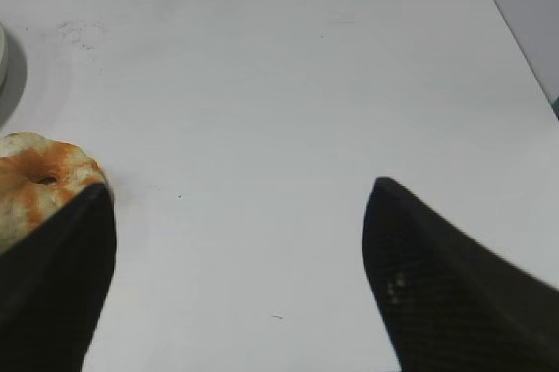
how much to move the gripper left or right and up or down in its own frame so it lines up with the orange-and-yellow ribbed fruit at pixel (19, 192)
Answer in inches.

Move the gripper 5.9 inches to the left and 4.3 inches down.

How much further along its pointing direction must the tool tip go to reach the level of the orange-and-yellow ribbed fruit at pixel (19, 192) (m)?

0.187 metres in the pointing direction.

